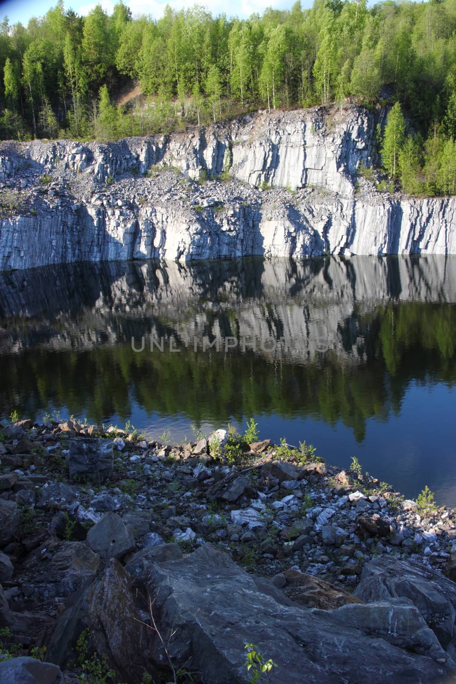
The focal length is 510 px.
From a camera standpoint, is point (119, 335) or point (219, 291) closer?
point (119, 335)

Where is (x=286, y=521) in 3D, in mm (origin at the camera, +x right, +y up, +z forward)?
(1418, -4375, 12430)

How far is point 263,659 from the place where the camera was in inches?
206

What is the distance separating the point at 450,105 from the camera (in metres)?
70.1

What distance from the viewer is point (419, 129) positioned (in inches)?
2886

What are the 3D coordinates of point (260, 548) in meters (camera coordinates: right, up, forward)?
(0.71, -4.48, 11.05)

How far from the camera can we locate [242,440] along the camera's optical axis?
17875 mm

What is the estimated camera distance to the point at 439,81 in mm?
74938

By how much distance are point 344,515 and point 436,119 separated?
72756 millimetres

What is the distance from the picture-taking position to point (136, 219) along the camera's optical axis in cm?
7012

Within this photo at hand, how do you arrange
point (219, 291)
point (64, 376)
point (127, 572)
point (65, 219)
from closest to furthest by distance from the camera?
point (127, 572), point (64, 376), point (219, 291), point (65, 219)

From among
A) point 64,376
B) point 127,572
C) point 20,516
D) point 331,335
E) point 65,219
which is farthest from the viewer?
point 65,219

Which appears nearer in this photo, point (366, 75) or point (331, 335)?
point (331, 335)

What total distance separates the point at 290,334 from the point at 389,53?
6227 cm

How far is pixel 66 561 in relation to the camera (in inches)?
332

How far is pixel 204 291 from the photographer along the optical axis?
4884 centimetres

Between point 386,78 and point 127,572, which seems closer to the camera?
point 127,572

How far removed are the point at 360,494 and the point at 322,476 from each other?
1650 mm

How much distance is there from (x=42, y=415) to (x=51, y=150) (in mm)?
64260

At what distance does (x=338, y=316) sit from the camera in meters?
37.8

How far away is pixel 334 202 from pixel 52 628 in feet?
222

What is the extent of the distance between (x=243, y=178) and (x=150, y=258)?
61.4 feet

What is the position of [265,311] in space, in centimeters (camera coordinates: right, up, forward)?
(299, 243, 4053)
